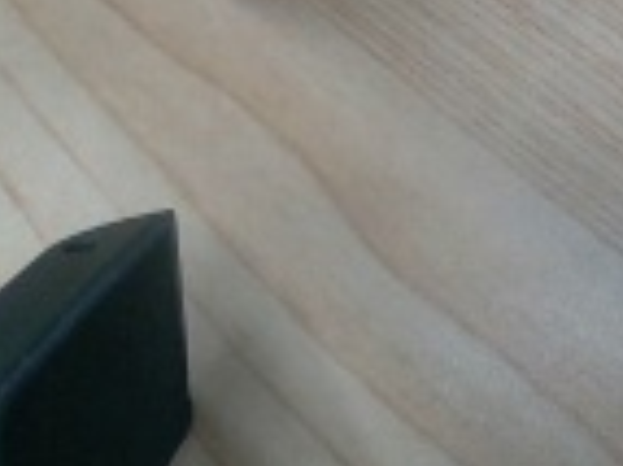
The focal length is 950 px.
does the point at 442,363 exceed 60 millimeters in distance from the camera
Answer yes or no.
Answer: yes
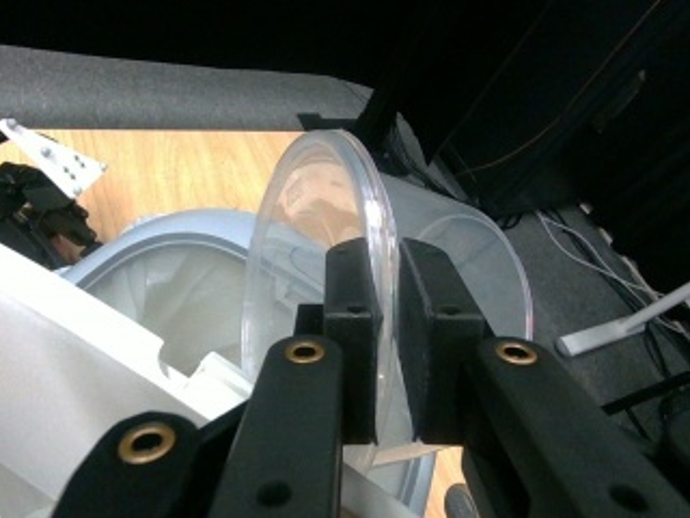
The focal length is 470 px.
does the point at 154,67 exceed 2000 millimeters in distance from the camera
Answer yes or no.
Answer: no
